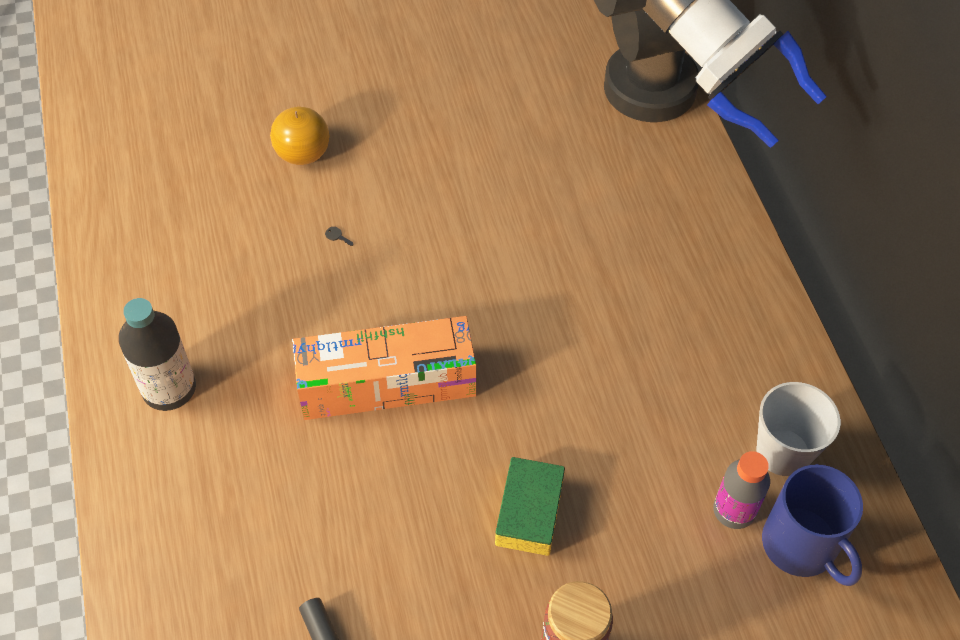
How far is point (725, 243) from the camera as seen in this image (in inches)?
61.22

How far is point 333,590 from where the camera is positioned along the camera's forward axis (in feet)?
4.25

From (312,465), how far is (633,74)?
0.69 metres

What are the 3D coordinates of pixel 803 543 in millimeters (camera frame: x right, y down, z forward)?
(330, 228, 1245)

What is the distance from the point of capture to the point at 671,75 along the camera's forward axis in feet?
5.37

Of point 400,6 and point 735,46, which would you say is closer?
point 735,46

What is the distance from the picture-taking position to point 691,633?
1272 mm

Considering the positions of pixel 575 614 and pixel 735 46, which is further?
pixel 735 46

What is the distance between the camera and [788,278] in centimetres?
152.5

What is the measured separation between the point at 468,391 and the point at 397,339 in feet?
0.34

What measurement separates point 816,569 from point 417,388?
47.6 cm

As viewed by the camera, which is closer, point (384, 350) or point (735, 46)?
point (735, 46)

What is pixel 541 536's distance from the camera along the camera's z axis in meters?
1.29

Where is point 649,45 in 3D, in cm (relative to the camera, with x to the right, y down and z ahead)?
(21.6, -35.0, 155.5)

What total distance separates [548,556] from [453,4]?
2.858ft

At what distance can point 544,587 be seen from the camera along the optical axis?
1.30 meters

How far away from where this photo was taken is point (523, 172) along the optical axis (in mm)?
1618
